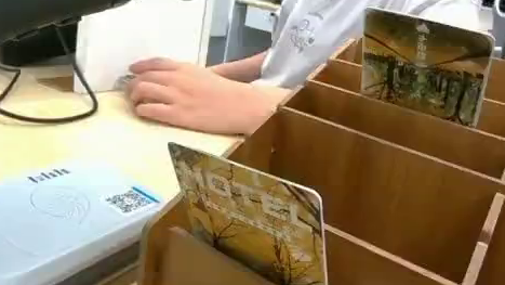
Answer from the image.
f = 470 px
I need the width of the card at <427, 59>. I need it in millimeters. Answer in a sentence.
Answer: The card at <427, 59> is approximately 51 millimeters in width.
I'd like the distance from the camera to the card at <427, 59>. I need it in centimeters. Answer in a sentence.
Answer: From where the picture was taken, the card at <427, 59> is about 18.9 centimeters away.
